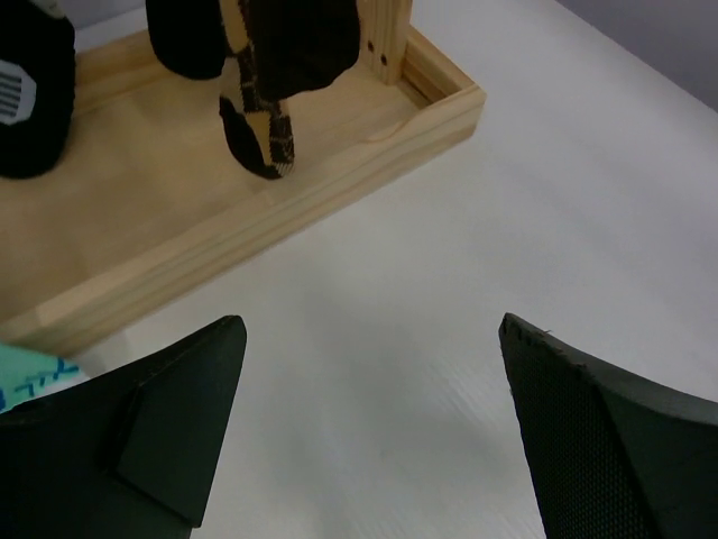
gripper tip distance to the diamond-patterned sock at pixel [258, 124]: 15 cm
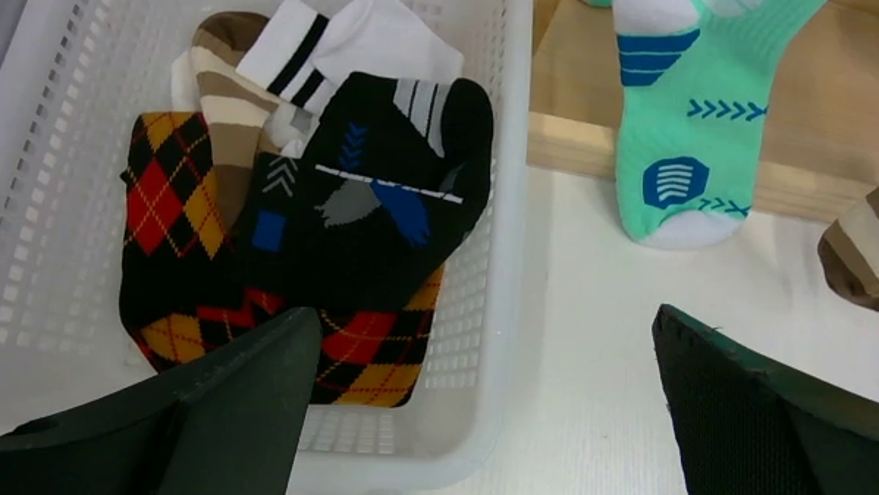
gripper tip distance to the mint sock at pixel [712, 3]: 25 cm
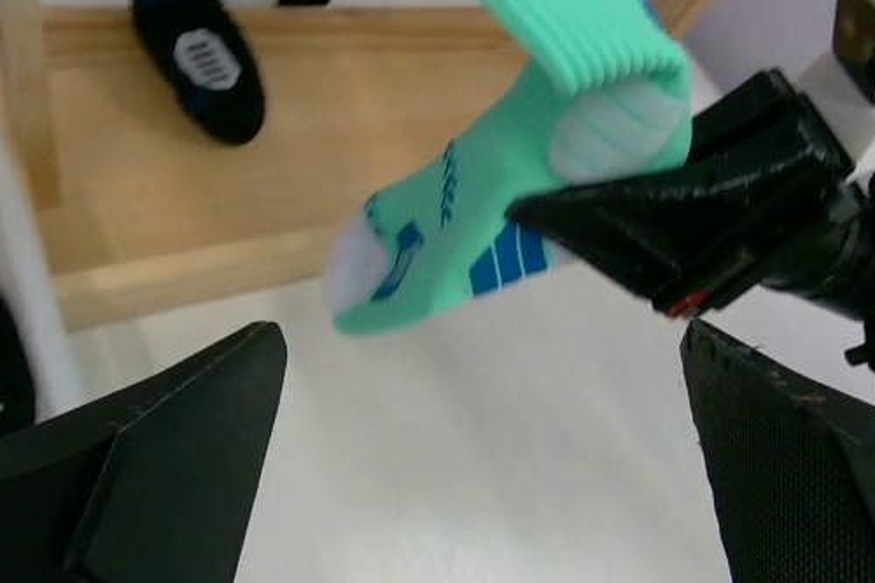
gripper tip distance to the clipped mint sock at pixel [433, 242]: 17 cm
